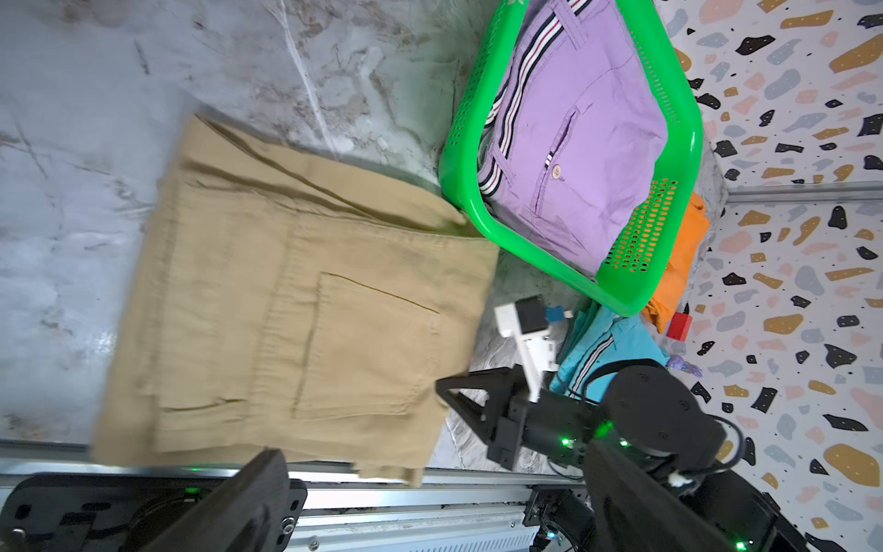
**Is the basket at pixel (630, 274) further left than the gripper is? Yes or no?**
No

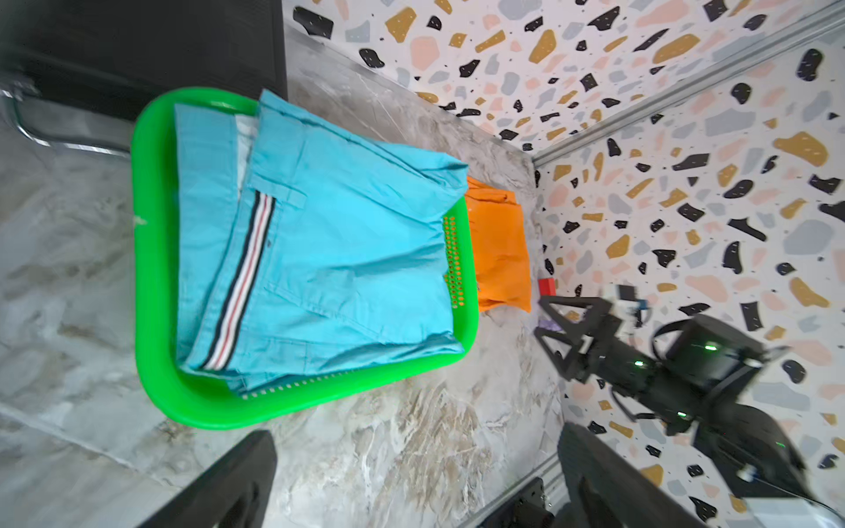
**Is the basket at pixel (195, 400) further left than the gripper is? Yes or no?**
Yes

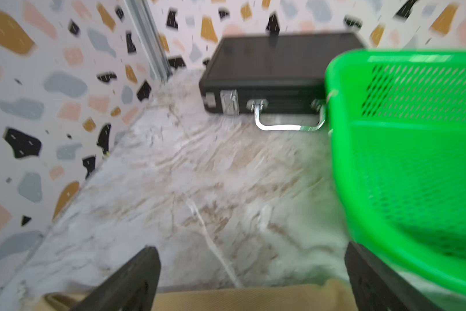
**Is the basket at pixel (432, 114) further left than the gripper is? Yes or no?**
No

